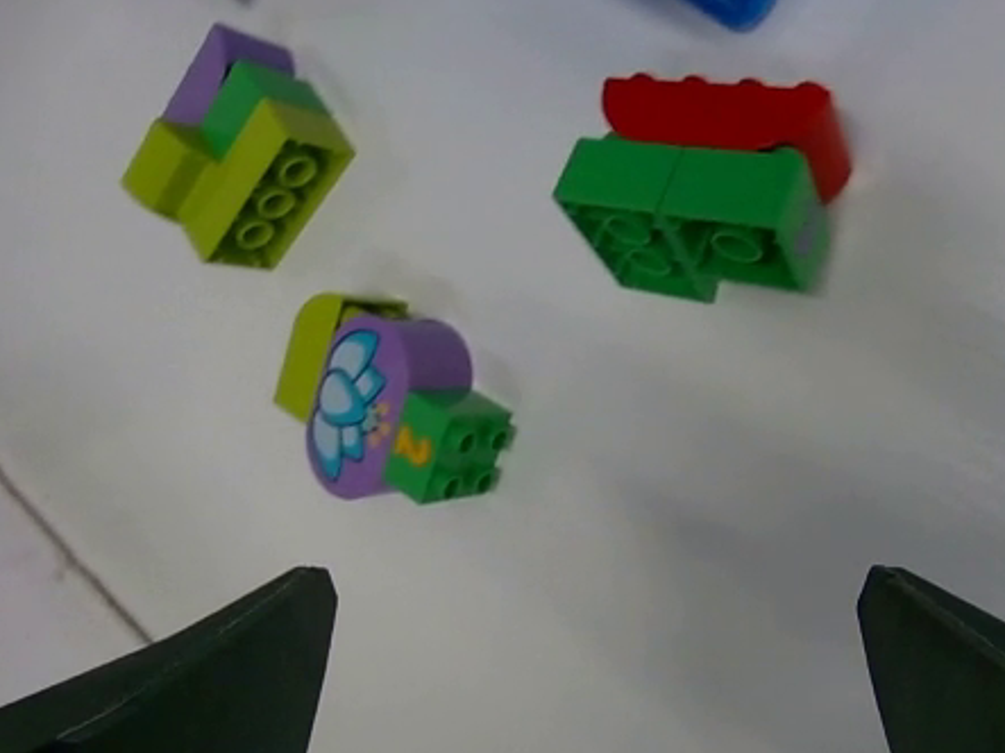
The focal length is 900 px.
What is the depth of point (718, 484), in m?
0.260
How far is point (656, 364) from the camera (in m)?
0.267
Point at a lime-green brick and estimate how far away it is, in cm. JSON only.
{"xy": [173, 155], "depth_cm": 31.3}
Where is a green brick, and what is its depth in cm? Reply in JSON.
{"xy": [450, 438], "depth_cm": 27.5}
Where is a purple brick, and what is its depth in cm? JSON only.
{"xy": [223, 46], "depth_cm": 31.3}
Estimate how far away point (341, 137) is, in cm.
32.4
